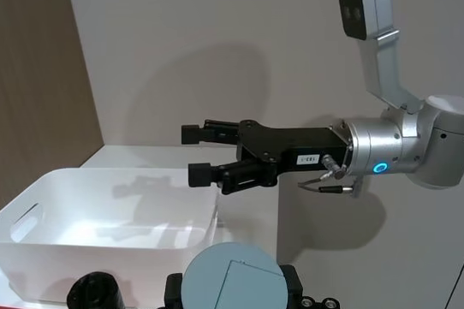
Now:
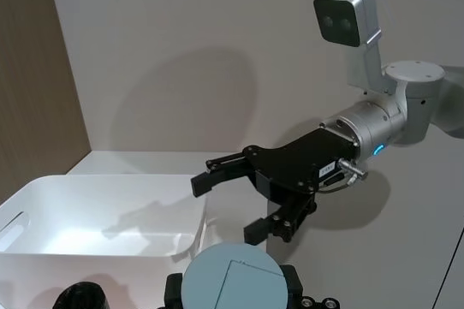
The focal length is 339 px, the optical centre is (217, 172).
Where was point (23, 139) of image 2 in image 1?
[38, 132]
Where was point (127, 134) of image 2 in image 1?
[140, 129]
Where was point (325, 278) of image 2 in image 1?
[335, 276]
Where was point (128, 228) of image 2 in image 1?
[139, 222]
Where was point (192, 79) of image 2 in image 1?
[204, 74]
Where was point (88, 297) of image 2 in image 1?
[101, 287]
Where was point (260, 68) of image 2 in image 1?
[273, 64]
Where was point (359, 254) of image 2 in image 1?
[370, 253]
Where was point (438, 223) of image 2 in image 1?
[452, 223]
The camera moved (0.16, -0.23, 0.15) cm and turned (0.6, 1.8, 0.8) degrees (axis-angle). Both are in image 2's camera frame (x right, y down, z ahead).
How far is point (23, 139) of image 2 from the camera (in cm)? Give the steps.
In image 1: (38, 132)
Lens distortion: small
Corrected for the turn = (38, 132) rotated by (-0.6, -1.8, -0.8) degrees = (24, 138)
Shift in x = 24 − 23 = 1 px, too small to triangulate
Depth by eye ≈ 68.2 cm
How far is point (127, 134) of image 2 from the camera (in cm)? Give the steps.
In image 1: (140, 129)
Lens distortion: small
Corrected for the turn = (140, 129) rotated by (-0.6, -1.8, -0.8) degrees = (128, 133)
Shift in x = 128 − 127 = 1 px, too small to triangulate
Depth by eye ≈ 88.6 cm
